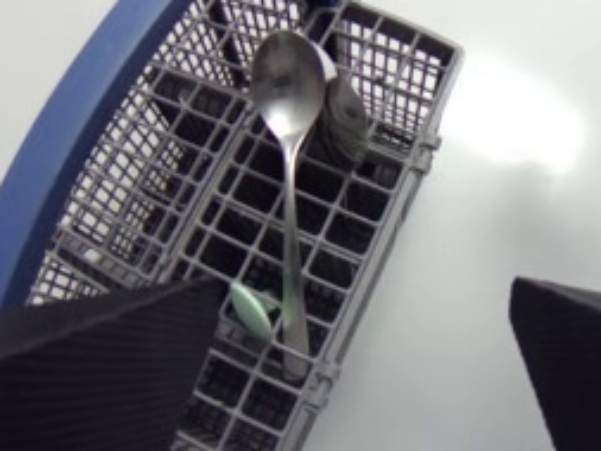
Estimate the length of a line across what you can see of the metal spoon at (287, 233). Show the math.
Actual span: about 12.8 cm
Edge pixels: (287, 32), (287, 376)
Apparent span = 376 - 32 = 344 px
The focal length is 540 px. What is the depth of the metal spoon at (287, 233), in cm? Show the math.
Depth = focal length * actual span / apparent span = 540 * 12.8 / 344 = 20.1 cm
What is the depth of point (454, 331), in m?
0.303
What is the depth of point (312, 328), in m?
0.197
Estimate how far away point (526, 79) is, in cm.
37.3
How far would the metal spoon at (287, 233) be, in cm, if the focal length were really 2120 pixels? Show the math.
Depth = focal length * actual span / apparent span = 2120 * 12.8 / 344 = 78.9 cm
